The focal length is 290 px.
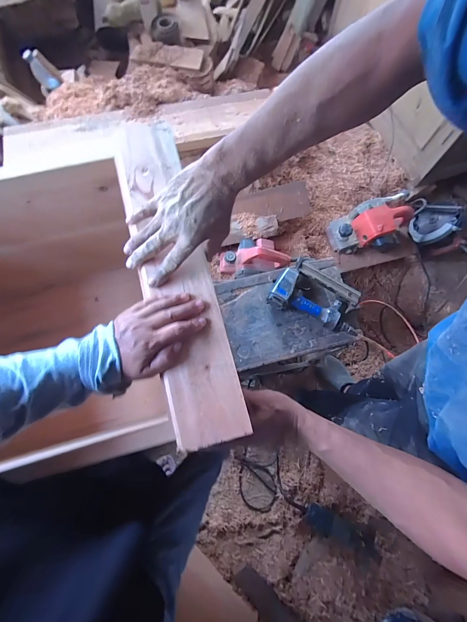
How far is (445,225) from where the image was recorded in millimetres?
1211

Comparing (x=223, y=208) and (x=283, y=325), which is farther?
(x=283, y=325)

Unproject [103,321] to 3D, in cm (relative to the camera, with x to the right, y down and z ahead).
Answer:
(-36.3, 2.9, 80.2)

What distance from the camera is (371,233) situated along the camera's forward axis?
3.558 ft

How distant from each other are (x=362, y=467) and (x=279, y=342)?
1.566ft

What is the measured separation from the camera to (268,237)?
1.098m

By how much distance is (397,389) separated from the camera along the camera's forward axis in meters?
0.788

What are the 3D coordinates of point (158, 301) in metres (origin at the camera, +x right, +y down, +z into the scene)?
(-0.096, -0.012, 0.370)

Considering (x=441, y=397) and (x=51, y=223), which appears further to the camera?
(x=51, y=223)

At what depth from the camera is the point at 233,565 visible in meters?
1.073

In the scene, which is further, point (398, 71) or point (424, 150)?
point (424, 150)

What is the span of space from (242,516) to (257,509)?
6.6 centimetres

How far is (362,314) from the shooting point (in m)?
1.347

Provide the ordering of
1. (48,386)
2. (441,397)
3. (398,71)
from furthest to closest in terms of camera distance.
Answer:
(441,397) → (48,386) → (398,71)

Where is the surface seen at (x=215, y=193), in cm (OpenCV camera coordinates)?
(-2.1, -13.6, 33.0)

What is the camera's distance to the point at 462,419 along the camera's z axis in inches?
12.94

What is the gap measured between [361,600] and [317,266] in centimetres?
123.8

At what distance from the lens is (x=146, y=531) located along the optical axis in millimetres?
415

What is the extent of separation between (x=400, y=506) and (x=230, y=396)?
21.4 cm

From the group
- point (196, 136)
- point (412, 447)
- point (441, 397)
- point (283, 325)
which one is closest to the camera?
point (441, 397)

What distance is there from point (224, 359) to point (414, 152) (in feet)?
4.543

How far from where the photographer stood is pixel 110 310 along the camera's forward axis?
2.686 ft
